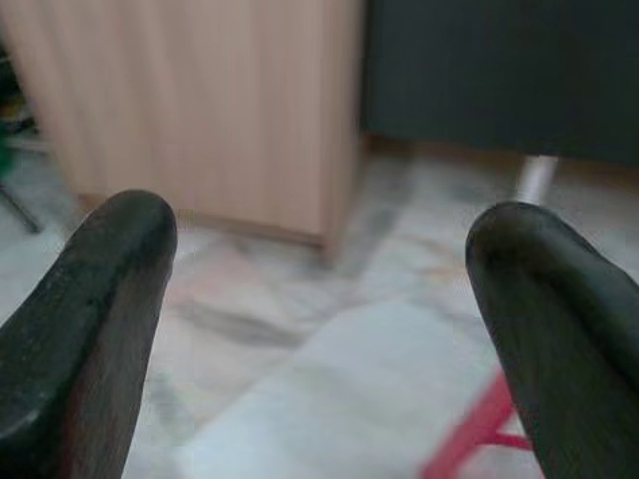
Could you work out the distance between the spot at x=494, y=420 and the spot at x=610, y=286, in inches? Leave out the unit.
20.7
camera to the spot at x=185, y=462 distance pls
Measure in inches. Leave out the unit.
31.9
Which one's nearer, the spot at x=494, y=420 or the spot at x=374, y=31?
spot at x=494, y=420
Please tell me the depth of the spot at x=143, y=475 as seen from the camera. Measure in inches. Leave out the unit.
31.3
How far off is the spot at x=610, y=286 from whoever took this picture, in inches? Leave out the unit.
2.9
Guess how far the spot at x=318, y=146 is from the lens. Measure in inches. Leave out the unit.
34.3
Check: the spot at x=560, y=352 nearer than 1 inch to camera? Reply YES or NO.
NO.
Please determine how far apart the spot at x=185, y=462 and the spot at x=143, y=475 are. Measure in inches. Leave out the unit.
2.4
